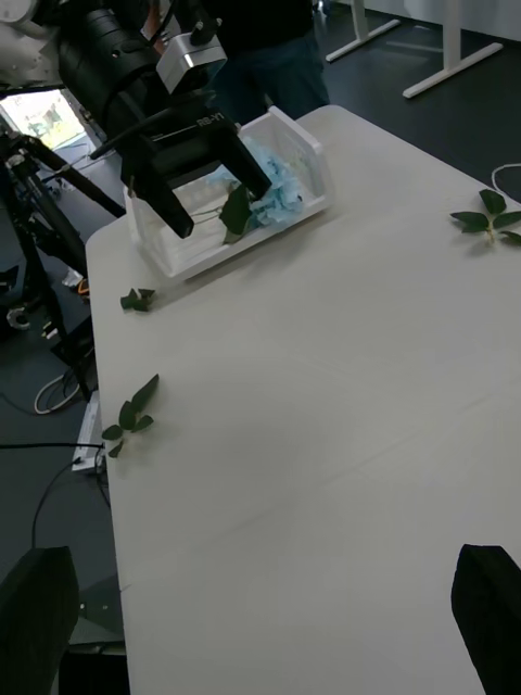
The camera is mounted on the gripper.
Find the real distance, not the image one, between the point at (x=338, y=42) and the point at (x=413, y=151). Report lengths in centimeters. 332 centimeters
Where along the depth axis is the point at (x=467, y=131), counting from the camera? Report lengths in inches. 82 inches
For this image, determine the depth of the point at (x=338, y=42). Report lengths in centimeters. 339 centimeters
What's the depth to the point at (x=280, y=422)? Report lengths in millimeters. 557 millimeters
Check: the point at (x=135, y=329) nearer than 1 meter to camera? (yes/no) yes
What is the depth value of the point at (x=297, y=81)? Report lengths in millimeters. 1158 millimeters
